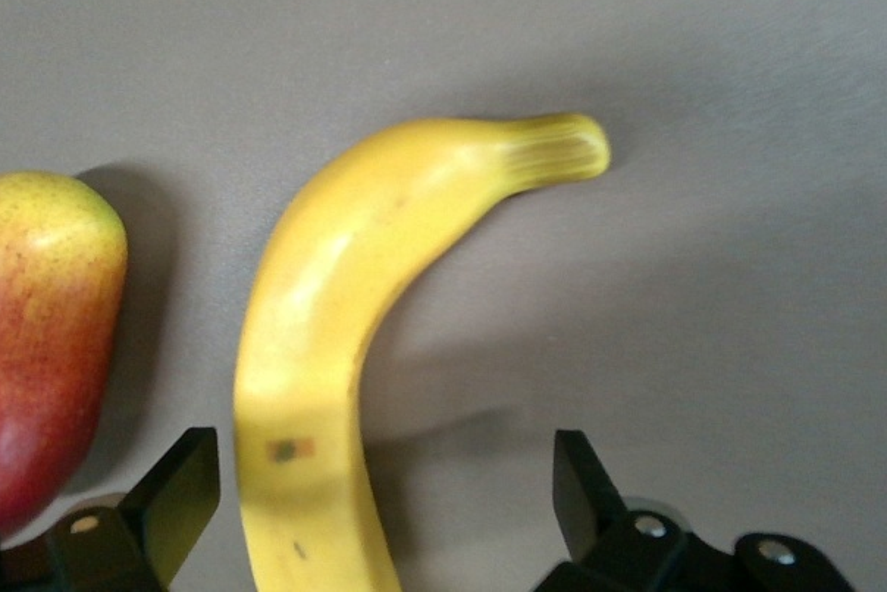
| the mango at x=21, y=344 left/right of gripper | left |
